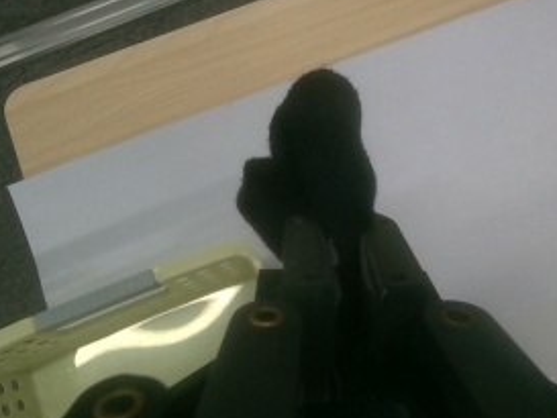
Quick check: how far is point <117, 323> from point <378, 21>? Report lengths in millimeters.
363

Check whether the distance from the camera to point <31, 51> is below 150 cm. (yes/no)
yes

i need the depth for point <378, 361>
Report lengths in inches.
3.3

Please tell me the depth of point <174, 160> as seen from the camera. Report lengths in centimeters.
38.7

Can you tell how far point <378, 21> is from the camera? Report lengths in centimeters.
43.6

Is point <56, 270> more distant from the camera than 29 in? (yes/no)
no

